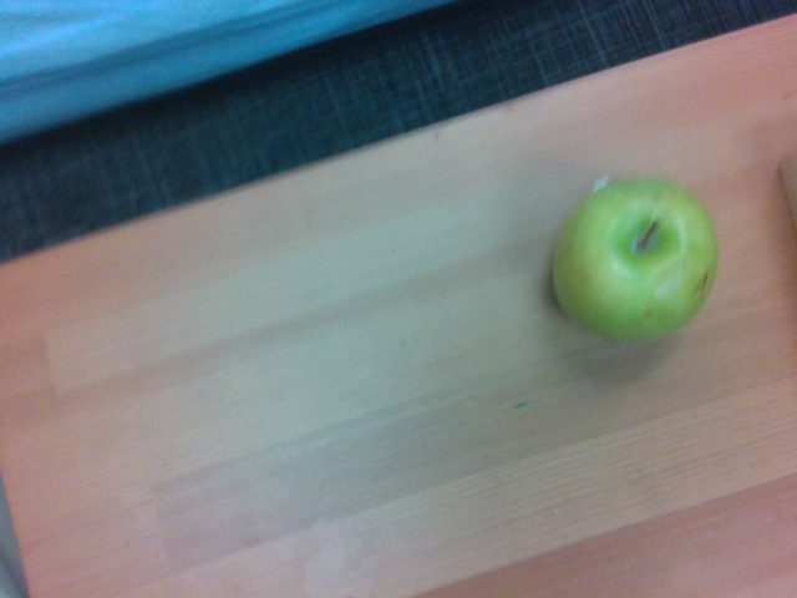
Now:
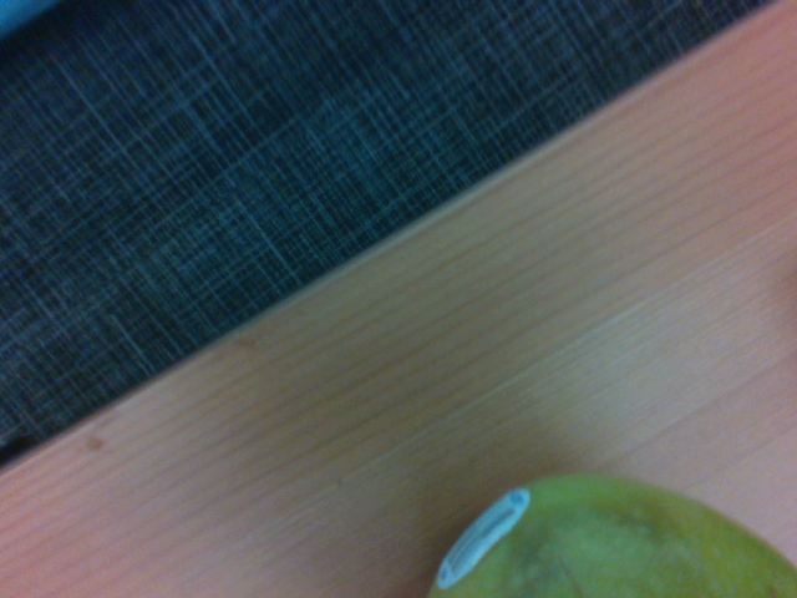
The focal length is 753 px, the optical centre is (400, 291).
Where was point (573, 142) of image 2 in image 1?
[658, 57]
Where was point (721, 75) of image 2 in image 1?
[724, 42]
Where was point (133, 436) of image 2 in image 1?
[449, 140]
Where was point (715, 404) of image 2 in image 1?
[701, 184]
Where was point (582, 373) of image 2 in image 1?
[644, 156]
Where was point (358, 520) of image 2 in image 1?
[531, 200]
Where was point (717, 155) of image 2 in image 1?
[718, 75]
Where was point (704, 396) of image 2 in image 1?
[696, 179]
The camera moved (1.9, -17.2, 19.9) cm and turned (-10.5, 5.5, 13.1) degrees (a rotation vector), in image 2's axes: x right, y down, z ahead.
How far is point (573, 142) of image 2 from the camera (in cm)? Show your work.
Same point in image 1: (658, 57)
Lens distortion: small
Without the rotation = (658, 57) rotated by (10.5, -5.5, -13.1) degrees = (519, -145)
Disparity in y = -145 − 142 = -287 px
Pixels from centre = -145 − 291 = -436 px
Depth = (focal length × move down − pixels from centre × move ahead) ÷ disparity = (753 × (-17.2) − (-436) × 19.9) ÷ (-287) = (-12951.6 − (-8676.4)) ÷ (-287) = -4275.2 ÷ (-287) = 14.9 cm
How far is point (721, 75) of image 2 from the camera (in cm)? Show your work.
Same point in image 1: (724, 42)
Lens distortion: small
Without the rotation = (724, 42) rotated by (10.5, -5.5, -13.1) degrees = (583, -175)
Disparity in y = -175 − 75 = -250 px
Pixels from centre = -175 − 291 = -466 px
Depth = (focal length × move down − pixels from centre × move ahead) ÷ disparity = (753 × (-17.2) − (-466) × 19.9) ÷ (-250) = (-12951.6 − (-9273.4)) ÷ (-250) = -3678.2 ÷ (-250) = 14.7 cm
